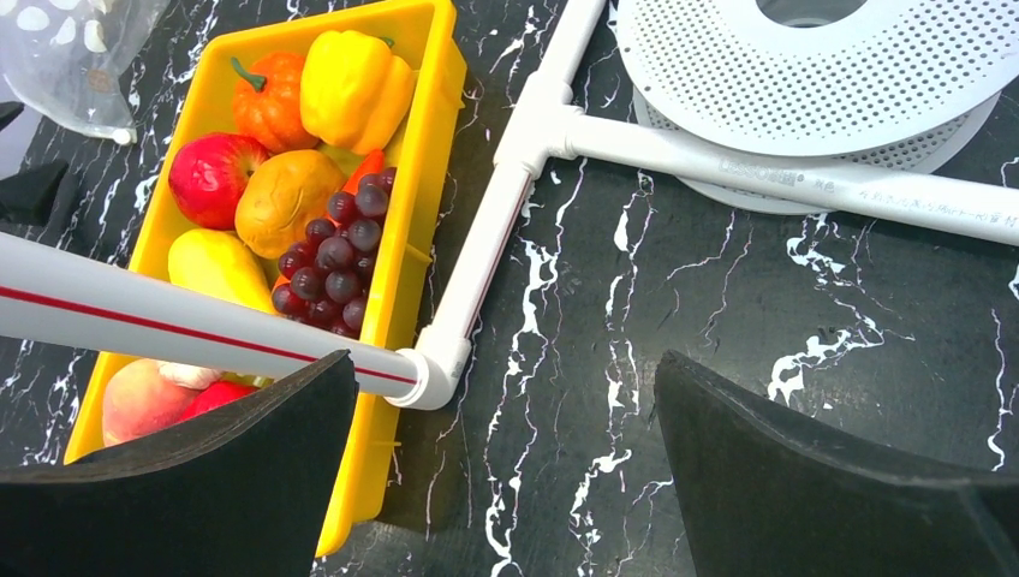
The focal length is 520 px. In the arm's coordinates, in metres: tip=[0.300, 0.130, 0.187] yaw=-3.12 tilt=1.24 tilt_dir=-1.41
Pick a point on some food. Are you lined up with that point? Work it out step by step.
Food: pixel (218, 161)
Where the gripper would land, going straight down: (608, 417)
Offset right in the image ≈ -0.265 m
Offset up in the image ≈ 0.194 m
Image right, in the arm's axes = (cos(yaw), sin(yaw)) = (cos(-3.12), sin(-3.12)) = (-1.000, -0.022)
Image up, in the arm's axes = (-sin(yaw), cos(yaw)) = (0.022, -1.000)
Move = offset right × image right + offset up × image up = -0.265 × (-1.000, -0.022) + 0.194 × (0.022, -1.000) = (0.269, -0.188) m
New position = tip + move = (0.300, 0.130) + (0.269, -0.188) = (0.569, -0.058) m
Distance to move = √(0.269² + (-0.188)²) = 0.328 m
Lined up (within 0.02 m)? 0.328 ≥ 0.02, so no
